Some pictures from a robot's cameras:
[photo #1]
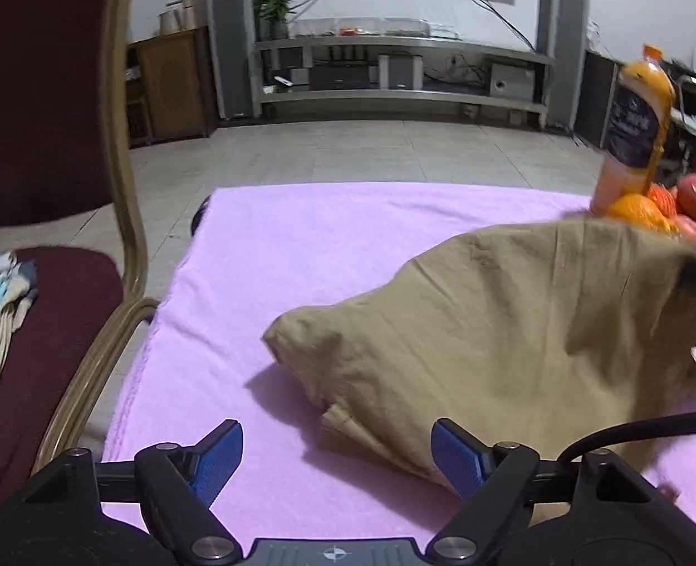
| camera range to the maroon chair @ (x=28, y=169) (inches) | 16.2 |
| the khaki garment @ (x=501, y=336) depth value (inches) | 11.2 |
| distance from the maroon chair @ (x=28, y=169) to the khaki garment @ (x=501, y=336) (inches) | 22.6 |
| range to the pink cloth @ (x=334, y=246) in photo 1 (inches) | 19.5 |
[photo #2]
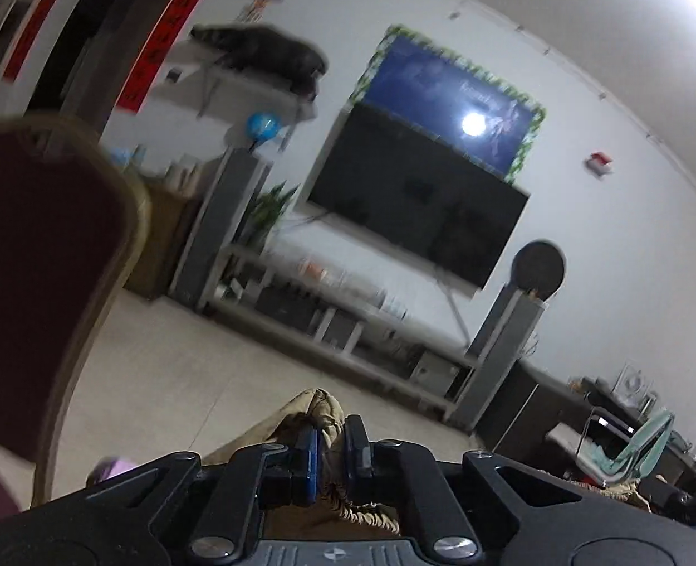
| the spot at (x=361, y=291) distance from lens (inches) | 99.8 |
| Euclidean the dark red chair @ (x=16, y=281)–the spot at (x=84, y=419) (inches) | 36.9 |
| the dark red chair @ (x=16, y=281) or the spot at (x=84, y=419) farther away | spot at (x=84, y=419) |
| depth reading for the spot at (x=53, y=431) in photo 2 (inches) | 17.0 |
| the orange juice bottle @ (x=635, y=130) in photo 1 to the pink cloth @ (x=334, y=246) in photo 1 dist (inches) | 17.7 |
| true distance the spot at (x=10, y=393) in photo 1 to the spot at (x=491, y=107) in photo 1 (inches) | 104.4 |
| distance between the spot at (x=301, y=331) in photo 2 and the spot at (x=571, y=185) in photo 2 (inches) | 80.6 |
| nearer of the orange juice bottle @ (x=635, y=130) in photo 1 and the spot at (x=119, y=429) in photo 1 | spot at (x=119, y=429) in photo 1 |
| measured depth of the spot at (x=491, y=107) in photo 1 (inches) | 91.3 |
